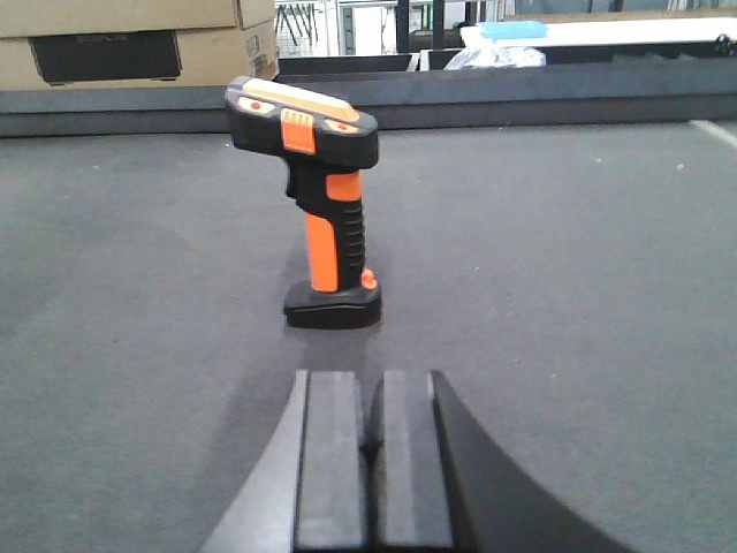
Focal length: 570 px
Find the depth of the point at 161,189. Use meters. Roughly 0.756 m.
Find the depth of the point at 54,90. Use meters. Roughly 0.973 m.
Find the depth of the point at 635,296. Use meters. Roughly 0.470 m.
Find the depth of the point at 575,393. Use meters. Roughly 0.373 m.
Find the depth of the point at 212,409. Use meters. Roughly 0.376 m.
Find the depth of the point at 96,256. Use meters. Roughly 0.588 m.
